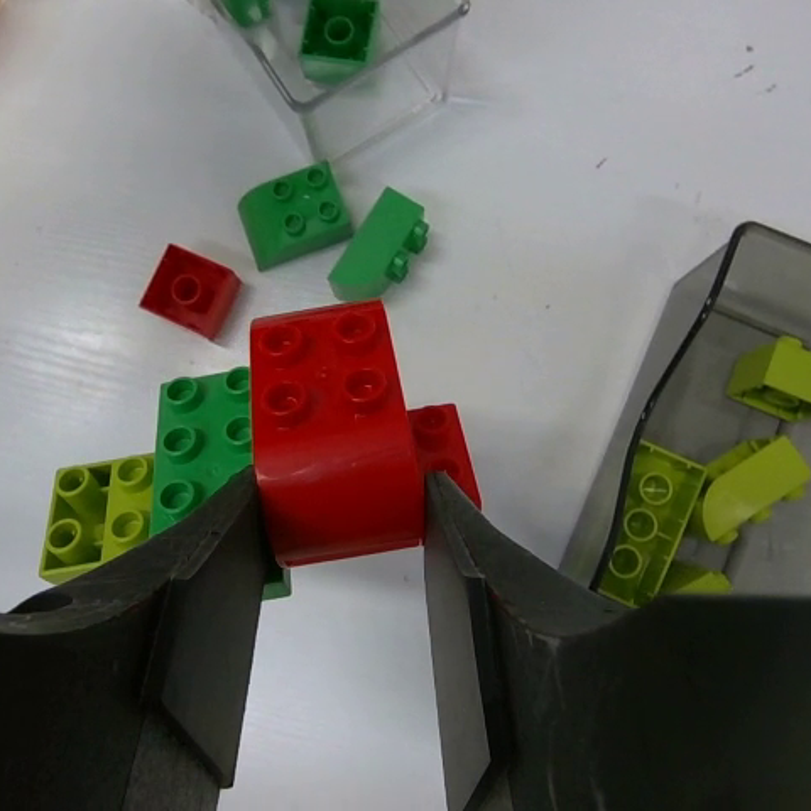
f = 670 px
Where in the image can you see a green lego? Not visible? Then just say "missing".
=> 208,443
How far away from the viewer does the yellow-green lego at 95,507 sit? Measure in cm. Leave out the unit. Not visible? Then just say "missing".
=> 17.3
